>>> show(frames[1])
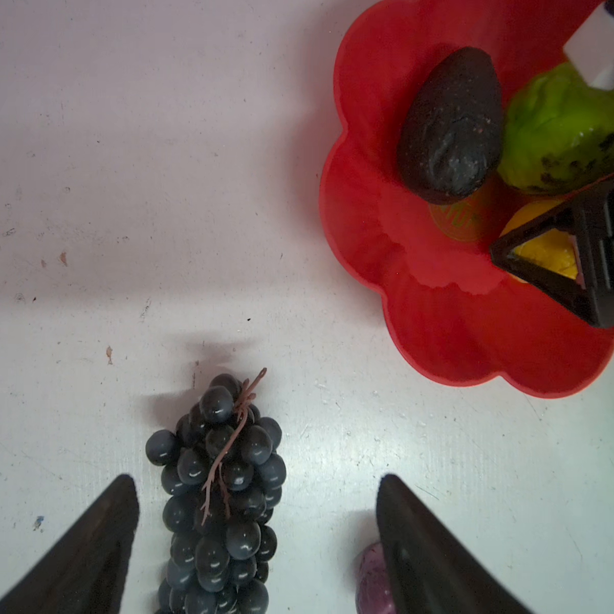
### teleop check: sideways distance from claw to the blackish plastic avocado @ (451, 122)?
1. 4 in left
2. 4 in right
2

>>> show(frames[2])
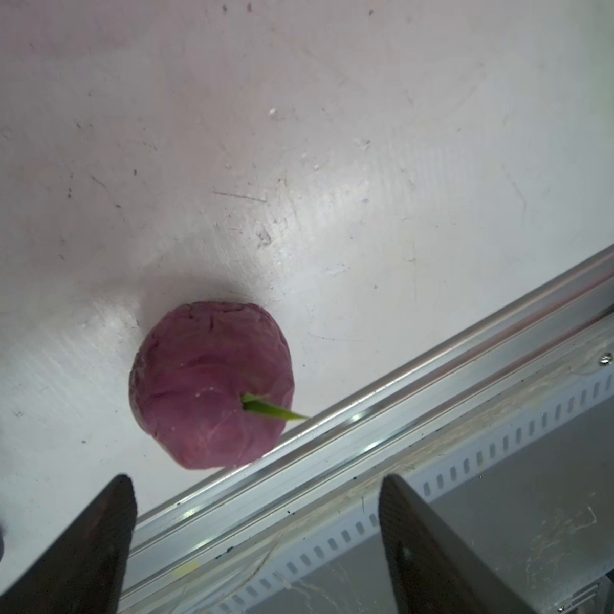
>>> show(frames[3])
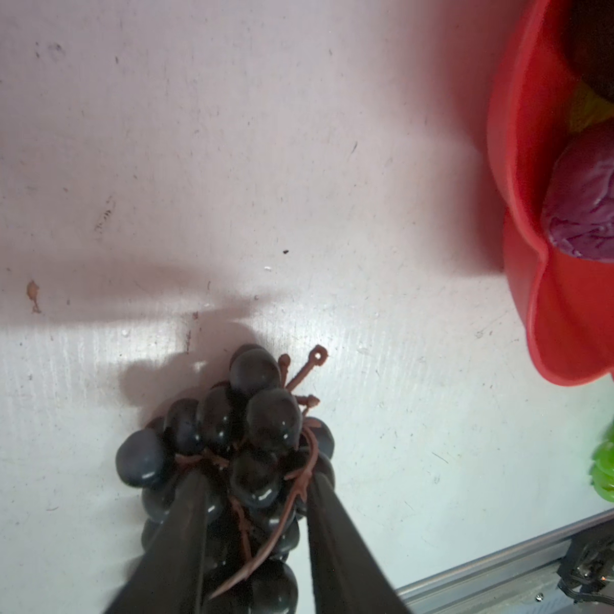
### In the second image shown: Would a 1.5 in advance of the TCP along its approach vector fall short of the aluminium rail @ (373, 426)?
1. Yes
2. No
1

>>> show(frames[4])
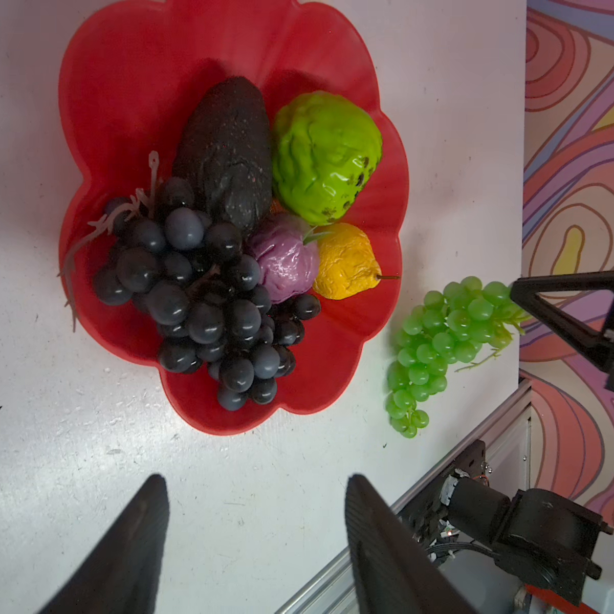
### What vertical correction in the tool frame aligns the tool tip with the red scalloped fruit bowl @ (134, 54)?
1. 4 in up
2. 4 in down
1

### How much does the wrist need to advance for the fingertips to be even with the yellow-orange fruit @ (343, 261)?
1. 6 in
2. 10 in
1

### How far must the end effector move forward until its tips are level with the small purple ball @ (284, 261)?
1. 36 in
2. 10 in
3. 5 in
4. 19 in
3

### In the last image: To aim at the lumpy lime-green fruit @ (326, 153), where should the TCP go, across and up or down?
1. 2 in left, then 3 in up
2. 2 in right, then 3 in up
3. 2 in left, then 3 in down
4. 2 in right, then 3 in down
2

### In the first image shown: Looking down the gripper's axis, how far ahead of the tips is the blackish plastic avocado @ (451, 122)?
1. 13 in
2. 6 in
2

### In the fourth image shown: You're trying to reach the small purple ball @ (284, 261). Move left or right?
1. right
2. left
1

